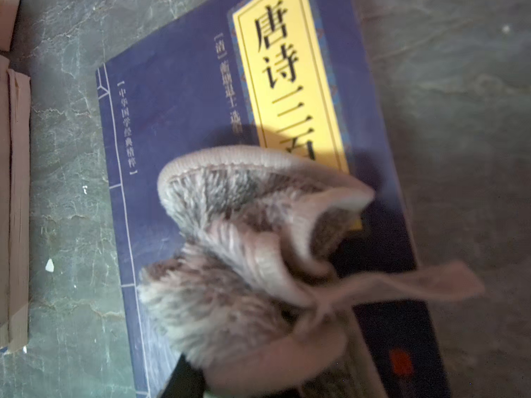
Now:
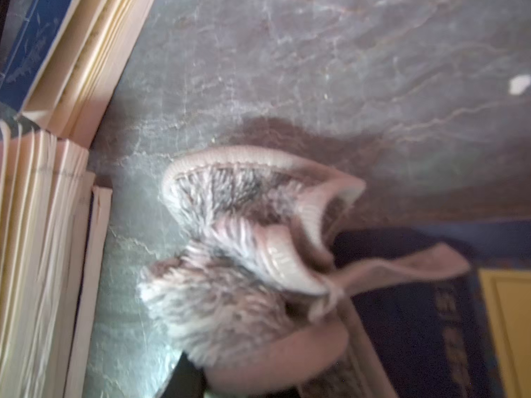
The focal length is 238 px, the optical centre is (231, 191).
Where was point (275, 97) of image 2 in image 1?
out of view
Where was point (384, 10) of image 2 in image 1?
out of view
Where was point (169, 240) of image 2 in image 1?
[72, 99]
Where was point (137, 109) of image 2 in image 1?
[40, 5]
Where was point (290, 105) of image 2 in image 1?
out of view
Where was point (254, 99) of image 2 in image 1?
out of view
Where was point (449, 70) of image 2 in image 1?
out of view
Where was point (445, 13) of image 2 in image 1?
out of view
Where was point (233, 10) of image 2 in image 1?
out of view
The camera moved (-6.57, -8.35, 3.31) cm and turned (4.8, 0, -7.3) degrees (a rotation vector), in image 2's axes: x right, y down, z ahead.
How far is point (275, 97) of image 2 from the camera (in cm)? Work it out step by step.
Match in image 1: out of view, so can't triangulate
Estimated depth: about 12.3 cm
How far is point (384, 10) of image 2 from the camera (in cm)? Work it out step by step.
Match in image 1: out of view, so can't triangulate
Estimated depth: about 10.9 cm
